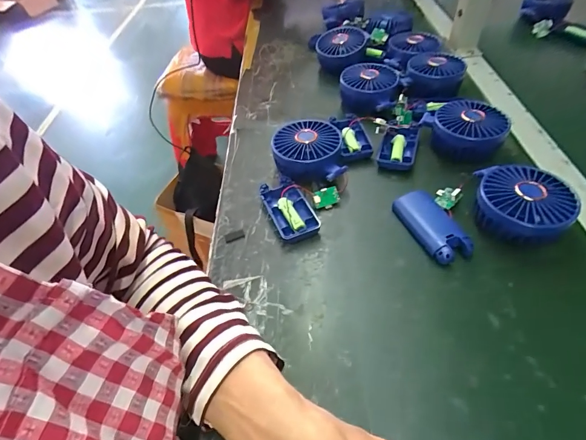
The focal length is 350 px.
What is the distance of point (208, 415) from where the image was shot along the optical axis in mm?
234

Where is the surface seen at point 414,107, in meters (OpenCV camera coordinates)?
(0.180, -0.166, 0.515)

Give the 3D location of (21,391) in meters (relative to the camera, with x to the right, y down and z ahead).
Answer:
(-0.113, 0.071, 0.145)

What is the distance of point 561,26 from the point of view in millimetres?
674

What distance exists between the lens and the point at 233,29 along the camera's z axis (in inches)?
38.07

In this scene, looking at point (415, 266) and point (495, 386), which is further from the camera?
point (415, 266)

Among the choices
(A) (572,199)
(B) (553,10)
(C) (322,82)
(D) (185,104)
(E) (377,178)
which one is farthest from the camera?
(D) (185,104)

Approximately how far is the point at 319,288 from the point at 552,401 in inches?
8.00

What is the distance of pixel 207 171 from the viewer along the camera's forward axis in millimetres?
1031

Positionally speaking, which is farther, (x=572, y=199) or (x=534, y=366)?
(x=572, y=199)

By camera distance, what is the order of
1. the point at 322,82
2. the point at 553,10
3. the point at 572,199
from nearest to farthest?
the point at 572,199 → the point at 322,82 → the point at 553,10

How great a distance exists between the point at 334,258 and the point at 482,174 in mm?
192

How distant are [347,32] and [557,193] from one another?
0.45 meters

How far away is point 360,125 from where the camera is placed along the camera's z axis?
0.48m

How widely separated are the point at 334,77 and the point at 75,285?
0.53m

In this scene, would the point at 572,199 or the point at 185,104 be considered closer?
the point at 572,199

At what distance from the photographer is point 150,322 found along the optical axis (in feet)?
0.63

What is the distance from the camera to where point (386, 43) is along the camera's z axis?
25.53 inches

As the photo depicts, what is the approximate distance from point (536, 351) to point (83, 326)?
1.088 feet

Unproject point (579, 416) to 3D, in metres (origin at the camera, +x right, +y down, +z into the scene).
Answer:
(0.212, 0.145, 0.258)

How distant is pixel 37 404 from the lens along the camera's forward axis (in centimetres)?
14.8

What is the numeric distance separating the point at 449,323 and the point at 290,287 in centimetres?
15.0

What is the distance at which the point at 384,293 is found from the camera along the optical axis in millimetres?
337
